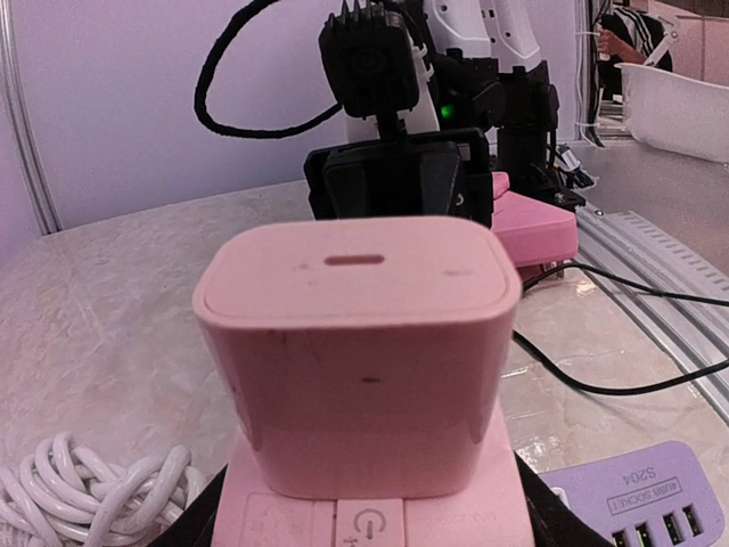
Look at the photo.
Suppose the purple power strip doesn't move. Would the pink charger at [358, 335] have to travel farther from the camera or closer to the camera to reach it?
Farther.

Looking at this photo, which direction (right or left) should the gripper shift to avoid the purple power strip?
Left.

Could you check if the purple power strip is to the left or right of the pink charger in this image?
Right.

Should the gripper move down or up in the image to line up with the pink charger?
Up.

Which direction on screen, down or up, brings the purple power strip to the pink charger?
Up.

